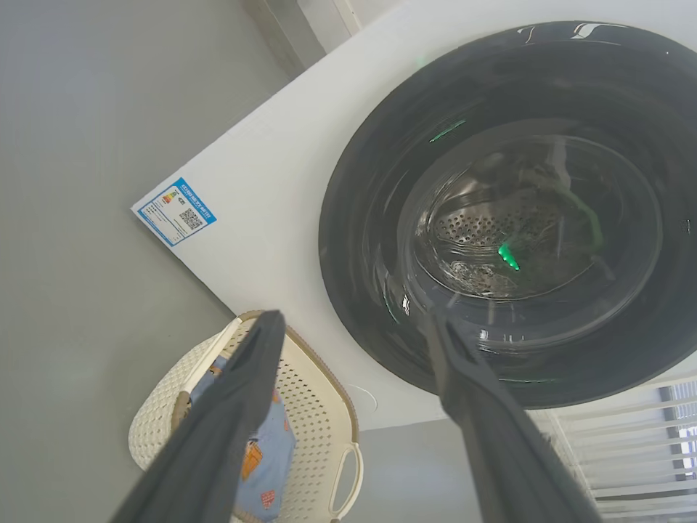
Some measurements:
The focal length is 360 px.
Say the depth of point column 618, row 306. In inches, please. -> 16.6 inches
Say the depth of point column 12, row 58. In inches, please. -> 17.6 inches
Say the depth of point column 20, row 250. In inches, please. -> 15.5 inches
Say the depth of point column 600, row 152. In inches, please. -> 13.7 inches
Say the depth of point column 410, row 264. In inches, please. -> 19.0 inches
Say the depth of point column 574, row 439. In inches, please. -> 62.7 inches
